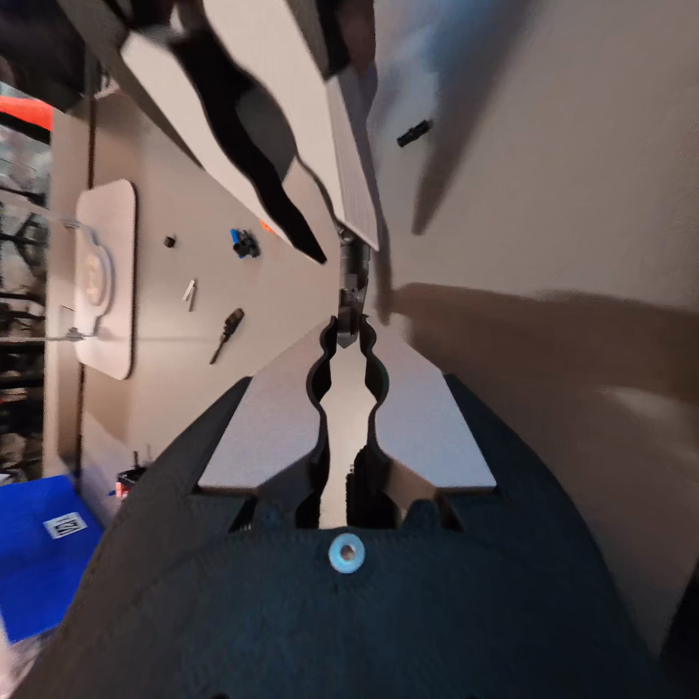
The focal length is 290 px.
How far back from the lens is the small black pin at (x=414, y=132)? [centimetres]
15.0 cm
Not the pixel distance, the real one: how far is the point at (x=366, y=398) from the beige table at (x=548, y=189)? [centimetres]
13.3 cm
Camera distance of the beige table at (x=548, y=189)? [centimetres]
12.5 cm
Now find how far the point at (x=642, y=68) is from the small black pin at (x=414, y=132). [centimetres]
8.6 cm
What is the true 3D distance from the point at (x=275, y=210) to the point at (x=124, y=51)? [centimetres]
6.9 cm
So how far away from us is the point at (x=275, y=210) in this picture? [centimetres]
13.6 cm
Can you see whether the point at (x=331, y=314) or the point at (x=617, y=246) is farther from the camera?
the point at (x=331, y=314)
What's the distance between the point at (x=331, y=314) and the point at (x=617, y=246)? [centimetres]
13.8 cm
